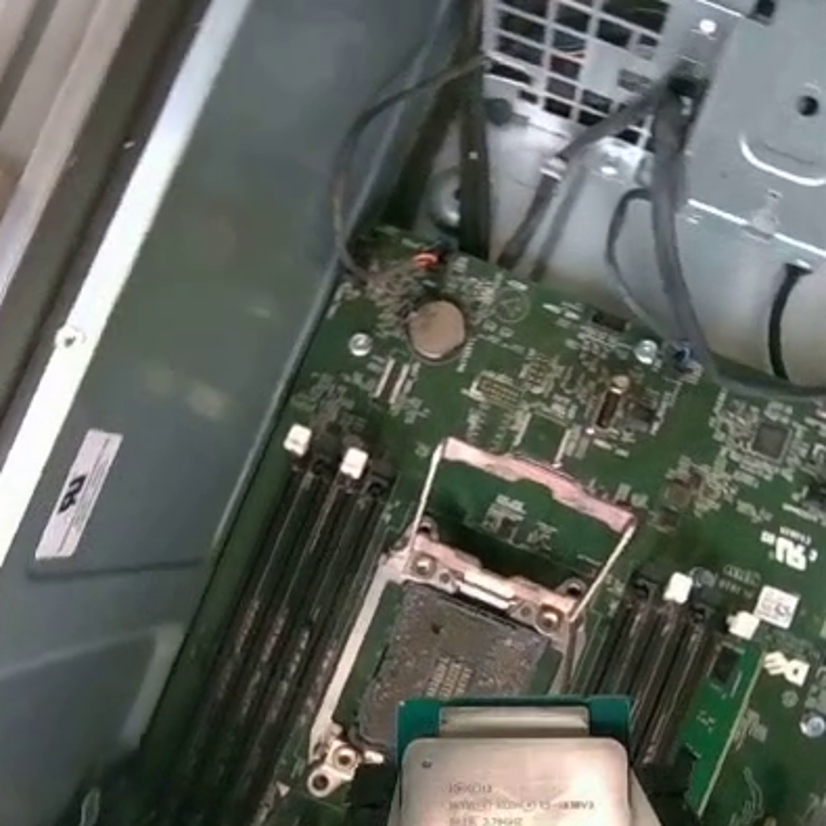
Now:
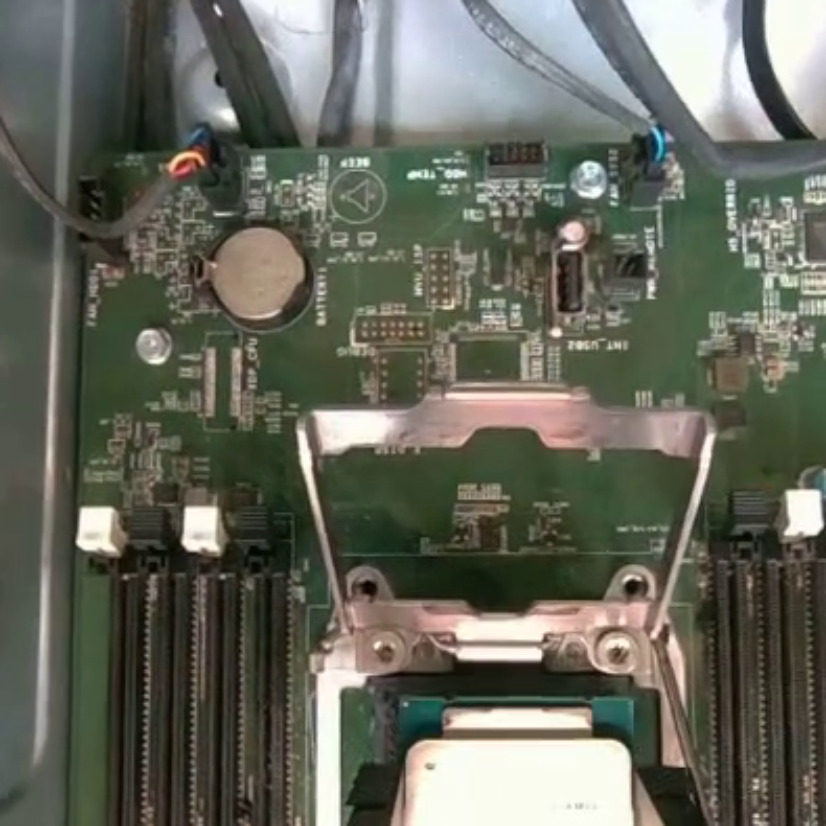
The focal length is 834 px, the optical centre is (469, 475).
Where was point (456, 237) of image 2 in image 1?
[557, 353]
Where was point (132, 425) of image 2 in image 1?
[330, 384]
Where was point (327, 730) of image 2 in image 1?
[371, 601]
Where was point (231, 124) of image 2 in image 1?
[453, 222]
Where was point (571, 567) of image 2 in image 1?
[543, 565]
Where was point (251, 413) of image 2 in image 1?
[400, 406]
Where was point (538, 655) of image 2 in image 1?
[505, 606]
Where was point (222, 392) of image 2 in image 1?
[388, 386]
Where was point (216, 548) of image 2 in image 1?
[356, 476]
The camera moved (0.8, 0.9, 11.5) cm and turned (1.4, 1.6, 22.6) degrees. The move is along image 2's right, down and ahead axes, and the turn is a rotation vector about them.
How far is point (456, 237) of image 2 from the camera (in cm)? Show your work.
In image 1: (557, 353)
Lens distortion: small
Corrected for the turn = (557, 353) rotated by (-1.4, -1.6, -22.6) degrees = (484, 354)
Parallax in y = 354 - 237 = 117 px
Pixels from centre = 354 - 475 = -121 px
Depth = (focal length · move down - pixels from centre · move ahead) / parallax = (834 · 0.9 - (-121) · 11.5) / 117 = (750.6 - (-1391.5)) / 117 = 2142.1 / 117 = 18.3 cm
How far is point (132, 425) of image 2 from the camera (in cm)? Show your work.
In image 1: (330, 384)
Lens distortion: small
Corrected for the turn = (330, 384) rotated by (-1.4, -1.6, -22.6) degrees = (286, 469)
Parallax in x = 286 - 132 = 154 px
Pixels from centre = 286 - 469 = -183 px
Depth = (focal length · move right - pixels from centre · move ahead) / parallax = (834 · 0.8 - (-183) · 11.5) / 154 = (667.2 - (-2104.5)) / 154 = 2771.7 / 154 = 18.0 cm
